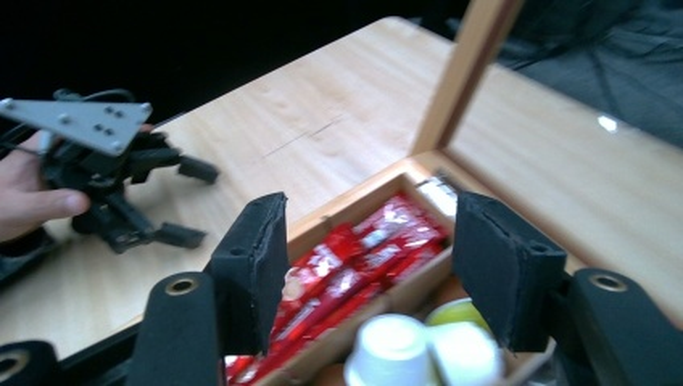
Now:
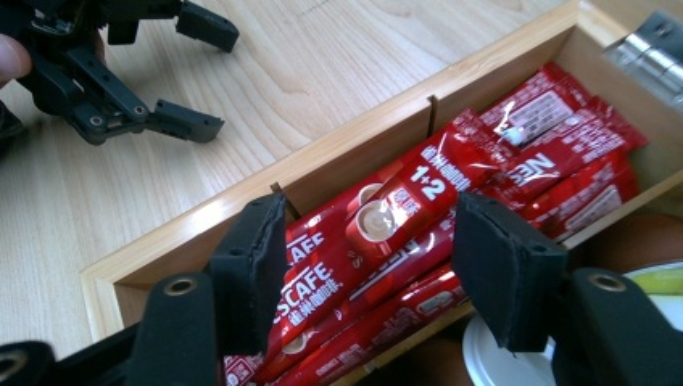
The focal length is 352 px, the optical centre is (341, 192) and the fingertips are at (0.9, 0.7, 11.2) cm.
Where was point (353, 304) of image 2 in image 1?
[279, 342]
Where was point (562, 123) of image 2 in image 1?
[405, 225]
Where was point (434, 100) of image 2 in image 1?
[327, 217]
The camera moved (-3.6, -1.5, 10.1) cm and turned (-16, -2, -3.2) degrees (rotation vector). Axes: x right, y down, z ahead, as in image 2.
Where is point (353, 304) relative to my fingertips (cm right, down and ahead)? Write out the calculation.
Match in image 1: (279, 342)
Lens distortion: small
Without the rotation = (279, 342) rotated by (16, 2, 3.2) degrees = (291, 232)
Parallax in y = 232 - 304 = -72 px
Pixels from centre = 232 - 192 = 40 px
Depth = (focal length · move down - pixels from centre · move ahead) / parallax = (352 · (-1.5) - 40 · 10.1) / (-72) = (-528 - 404) / (-72) = -932 / (-72) = 12.9 cm
Right of the camera = (x - centre x) · depth / focal length = (353 - 341) · 12.9 / 352 = 0.4 cm
Down from the camera = (y - centre y) · depth / focal length = (304 - 192) · 12.9 / 352 = 4.1 cm
Offset = (right, down, depth) - fingertips = (0.4, 4.1, 12.9) - (0.9, 0.7, 11.2) = (-0.5, 3.4, 1.7) cm
Between the fingers? no
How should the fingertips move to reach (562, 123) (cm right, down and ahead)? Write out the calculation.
Match in image 1: (405, 225)
Lens distortion: small
Without the rotation = (405, 225) rotated by (16, 2, 3.2) degrees = (419, 130)
Parallax in x = 419 - 562 = -143 px
Pixels from centre = 419 - 341 = 78 px
Depth = (focal length · move right - pixels from centre · move ahead) / parallax = (352 · (-3.6) - 78 · 10.1) / (-143) = (-1267.2 - 787.8) / (-143) = -2055 / (-143) = 14.4 cm
Right of the camera ≈ 9.2 cm
Down from the camera ≈ -2.9 cm
Offset = (right, down, depth) - fingertips = (9.2, -2.9, 14.4) - (0.9, 0.7, 11.2) = (8.3, -3.6, 3.2) cm
Between the fingers? no
